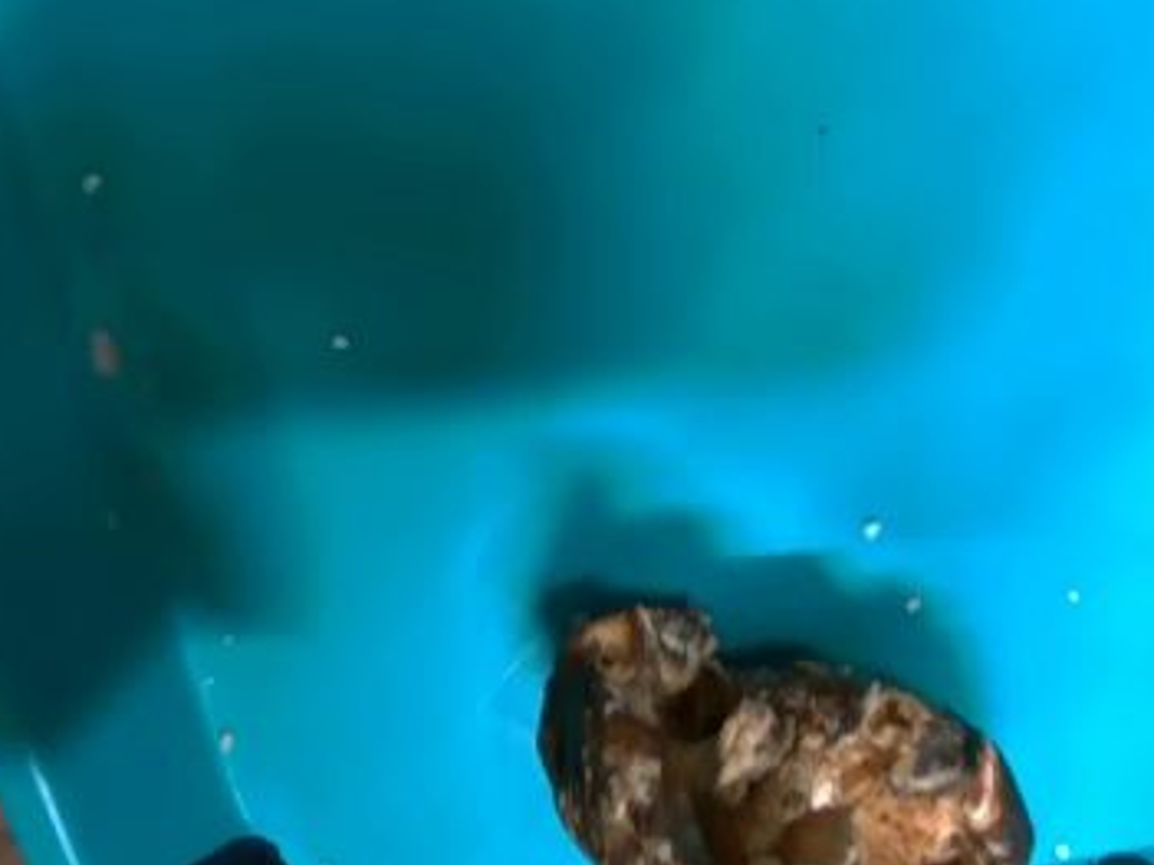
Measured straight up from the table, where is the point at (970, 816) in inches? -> 0.8 inches
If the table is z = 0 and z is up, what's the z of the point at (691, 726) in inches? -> 0.9 inches
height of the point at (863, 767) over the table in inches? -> 0.7 inches
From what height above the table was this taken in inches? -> 4.2 inches
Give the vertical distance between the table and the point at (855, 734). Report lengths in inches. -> 0.7 inches
